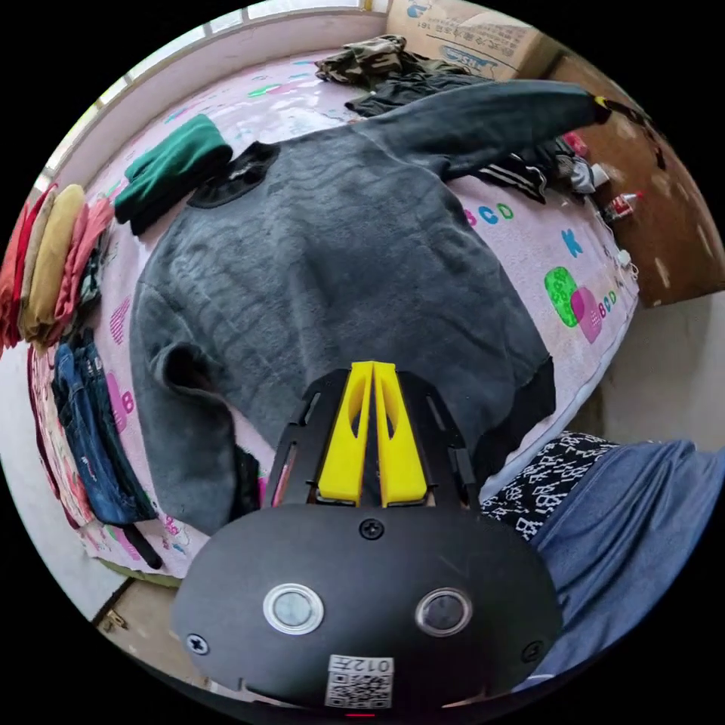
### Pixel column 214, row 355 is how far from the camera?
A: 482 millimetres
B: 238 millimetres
B

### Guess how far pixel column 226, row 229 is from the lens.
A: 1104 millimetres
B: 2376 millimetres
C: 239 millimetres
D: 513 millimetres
C

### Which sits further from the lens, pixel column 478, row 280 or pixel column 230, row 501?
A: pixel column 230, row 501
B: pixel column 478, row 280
B

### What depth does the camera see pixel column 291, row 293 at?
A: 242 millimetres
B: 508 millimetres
A

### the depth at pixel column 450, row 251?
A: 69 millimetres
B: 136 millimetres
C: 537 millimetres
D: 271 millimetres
D

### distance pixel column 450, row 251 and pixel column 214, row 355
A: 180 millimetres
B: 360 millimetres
B

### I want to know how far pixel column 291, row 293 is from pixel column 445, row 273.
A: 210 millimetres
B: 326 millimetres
A

